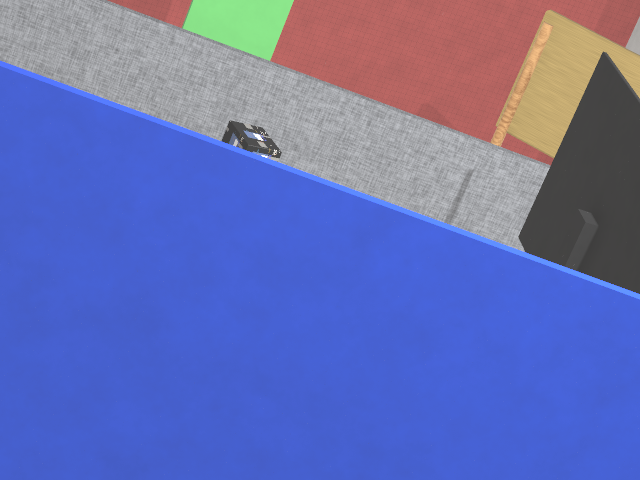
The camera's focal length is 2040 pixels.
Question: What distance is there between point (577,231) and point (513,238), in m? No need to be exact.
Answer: Somewhere around 0.8 m.

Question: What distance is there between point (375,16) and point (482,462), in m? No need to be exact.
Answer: Somewhere around 3.6 m.

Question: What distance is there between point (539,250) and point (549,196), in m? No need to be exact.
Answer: Somewhere around 0.1 m.

